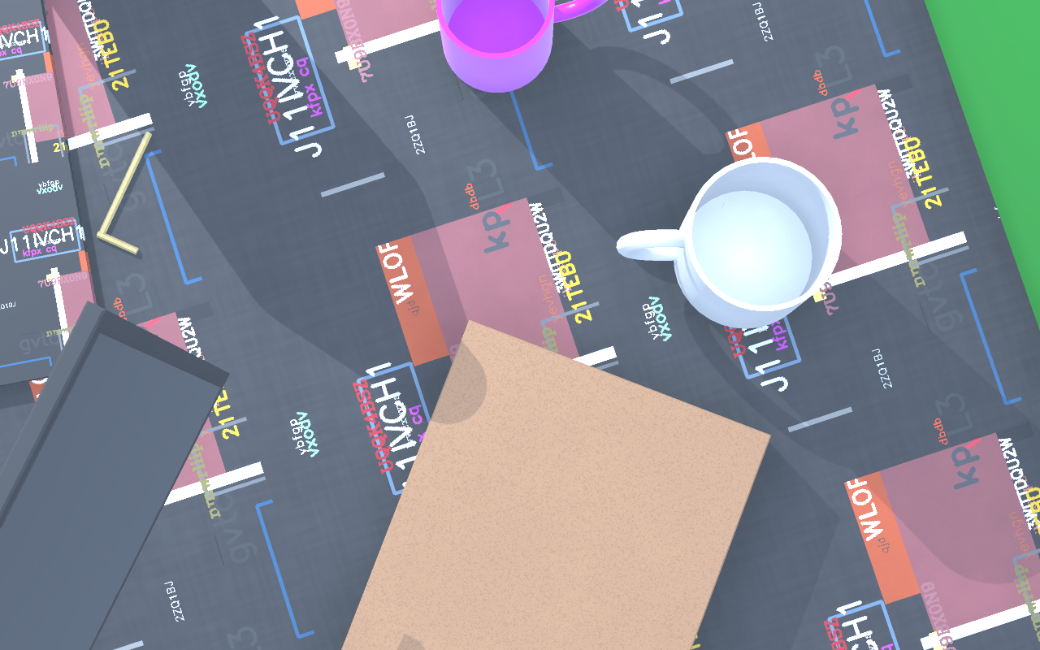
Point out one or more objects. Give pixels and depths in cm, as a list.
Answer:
- mug [749,242]: 136.8 cm

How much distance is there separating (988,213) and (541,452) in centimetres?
30.9

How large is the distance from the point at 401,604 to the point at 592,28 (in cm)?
36.7

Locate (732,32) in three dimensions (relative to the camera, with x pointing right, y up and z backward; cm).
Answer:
(12.9, 17.8, -138.4)

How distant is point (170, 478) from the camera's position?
47.08 inches

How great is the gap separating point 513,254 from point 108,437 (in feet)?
1.43

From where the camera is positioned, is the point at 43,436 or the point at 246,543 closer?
the point at 43,436

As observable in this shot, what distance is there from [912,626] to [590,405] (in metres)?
0.23

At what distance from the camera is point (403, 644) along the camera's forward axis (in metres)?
1.31

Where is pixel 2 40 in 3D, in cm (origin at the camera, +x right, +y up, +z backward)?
(-31.3, 17.2, -137.4)

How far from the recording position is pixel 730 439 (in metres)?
1.32

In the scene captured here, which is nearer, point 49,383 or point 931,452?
point 49,383

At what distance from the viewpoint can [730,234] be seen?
1369 millimetres

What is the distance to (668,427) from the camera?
1.33 meters

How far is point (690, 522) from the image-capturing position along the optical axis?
1.32 meters

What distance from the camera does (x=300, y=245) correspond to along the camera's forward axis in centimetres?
137.3

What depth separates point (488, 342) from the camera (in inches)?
52.38
